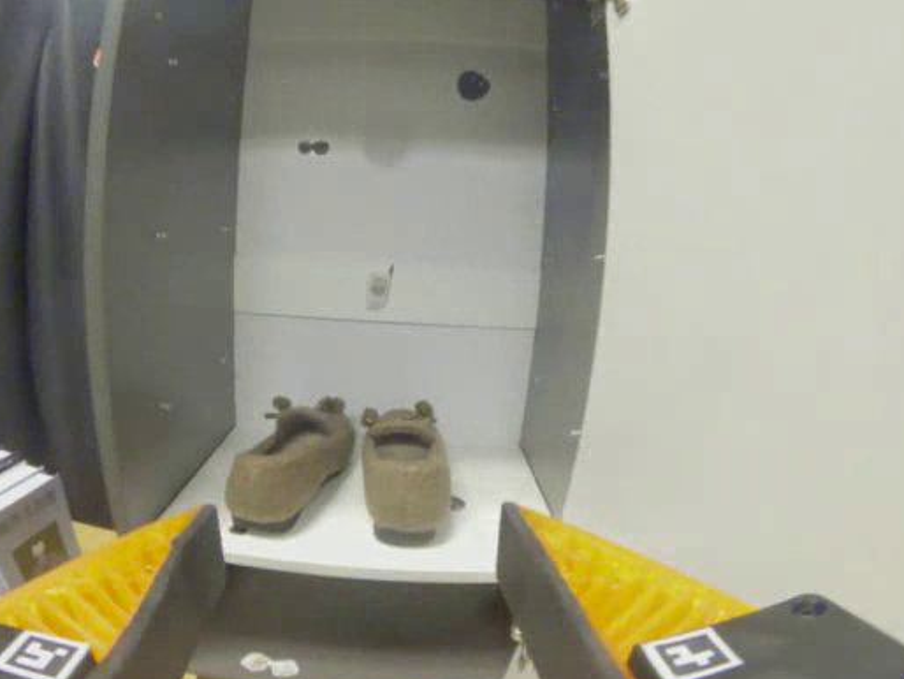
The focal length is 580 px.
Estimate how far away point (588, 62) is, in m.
0.438
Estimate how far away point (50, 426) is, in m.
0.924
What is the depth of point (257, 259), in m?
0.645
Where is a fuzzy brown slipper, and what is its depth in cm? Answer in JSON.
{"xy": [408, 465], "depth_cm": 43.7}
